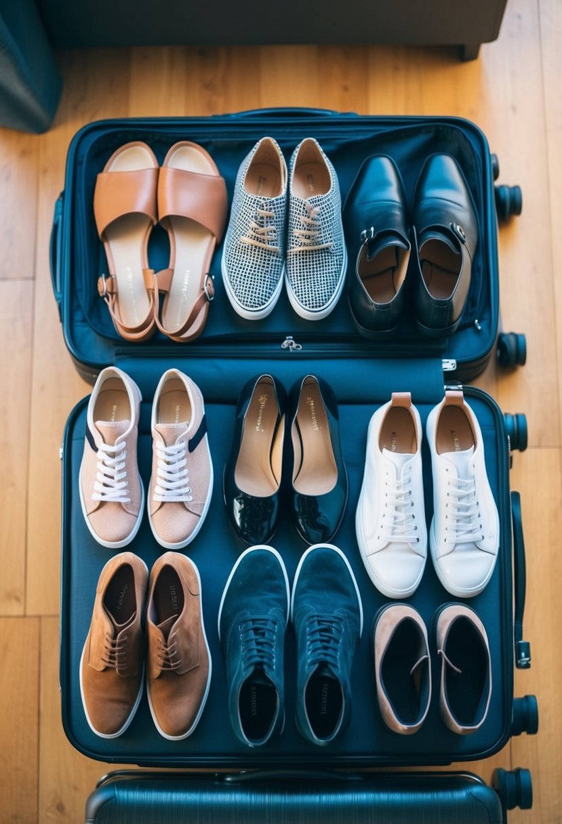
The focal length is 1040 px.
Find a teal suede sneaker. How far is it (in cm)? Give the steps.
Location: (325, 641)
Opposite edges: (322, 745), (327, 544)
Size in pixels = √((327 - 322)² + (745 - 544)²) = 201 px
Real size ≈ 26.8 cm
Distance = focal length · real size / size in pixels = 1040 · 26.8 / 201 = 138.7 cm
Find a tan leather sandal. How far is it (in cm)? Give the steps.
Location: (188, 238)
Opposite edges: (180, 342), (194, 144)
Size in pixels = √((194 - 180)² + (342 - 144)²) = 198 px
Real size ≈ 28.9 cm
Distance = focal length · real size / size in pixels = 1040 · 28.9 / 198 = 151.8 cm
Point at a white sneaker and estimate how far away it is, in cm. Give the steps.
Location: (461, 500)
Opposite edges: (451, 392), (469, 598)
Size in pixels = √((469 - 451)² + (598 - 392)²) = 207 px
Real size ≈ 28.4 cm
Distance = focal length · real size / size in pixels = 1040 · 28.4 / 207 = 142.7 cm
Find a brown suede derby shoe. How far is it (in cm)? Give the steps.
Location: (114, 648)
Opposite edges: (104, 736), (125, 552)
Size in pixels = √((125 - 104)² + (736 - 552)²) = 185 px
Real size ≈ 24.6 cm
Distance = focal length · real size / size in pixels = 1040 · 24.6 / 185 = 138.3 cm
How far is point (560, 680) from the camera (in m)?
1.580
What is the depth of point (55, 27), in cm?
163.5
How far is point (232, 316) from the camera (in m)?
1.501
